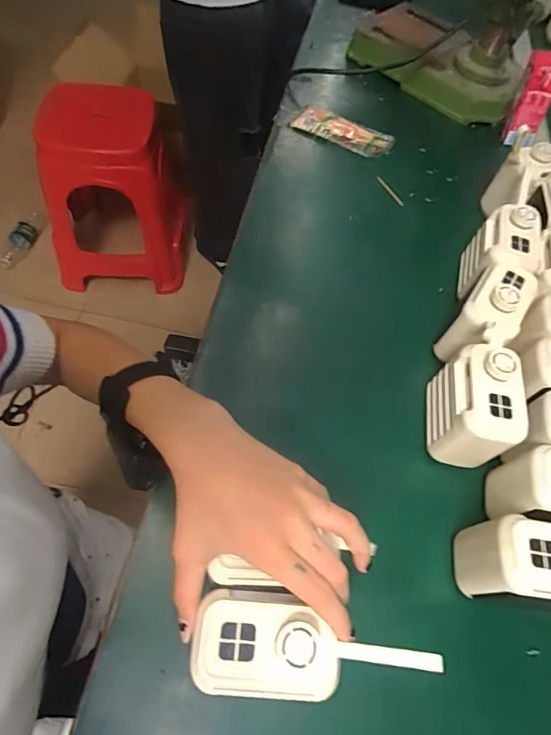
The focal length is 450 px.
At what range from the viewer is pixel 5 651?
0.242 m

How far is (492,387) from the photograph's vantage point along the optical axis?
1.217 feet

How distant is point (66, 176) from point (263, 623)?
50.29 inches

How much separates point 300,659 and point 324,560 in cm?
5.4

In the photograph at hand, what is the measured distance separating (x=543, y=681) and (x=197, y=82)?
1209 millimetres

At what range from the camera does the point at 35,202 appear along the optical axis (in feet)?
6.055

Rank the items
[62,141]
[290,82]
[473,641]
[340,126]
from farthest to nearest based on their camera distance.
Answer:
1. [62,141]
2. [290,82]
3. [340,126]
4. [473,641]

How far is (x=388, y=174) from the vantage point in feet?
2.121

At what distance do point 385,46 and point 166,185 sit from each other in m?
1.033

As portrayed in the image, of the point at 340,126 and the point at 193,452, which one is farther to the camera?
the point at 340,126

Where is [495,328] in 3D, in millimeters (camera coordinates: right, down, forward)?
(195, -34, 395)

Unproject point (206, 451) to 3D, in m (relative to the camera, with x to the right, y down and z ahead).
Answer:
(-0.043, 0.053, 0.280)

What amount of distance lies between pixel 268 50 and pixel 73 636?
3.263 ft

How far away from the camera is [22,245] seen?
1.557m

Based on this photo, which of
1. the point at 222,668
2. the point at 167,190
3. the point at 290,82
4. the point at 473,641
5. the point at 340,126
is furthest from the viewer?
the point at 167,190

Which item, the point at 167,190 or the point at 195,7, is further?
the point at 167,190

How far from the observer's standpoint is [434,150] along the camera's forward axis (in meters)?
0.690

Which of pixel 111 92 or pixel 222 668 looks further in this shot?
pixel 111 92

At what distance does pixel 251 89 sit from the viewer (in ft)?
3.215

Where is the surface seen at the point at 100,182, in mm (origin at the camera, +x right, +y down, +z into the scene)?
(-469, -496, 1198)

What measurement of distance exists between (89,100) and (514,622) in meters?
1.398

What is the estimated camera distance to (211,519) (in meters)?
0.275

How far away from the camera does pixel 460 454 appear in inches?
16.20
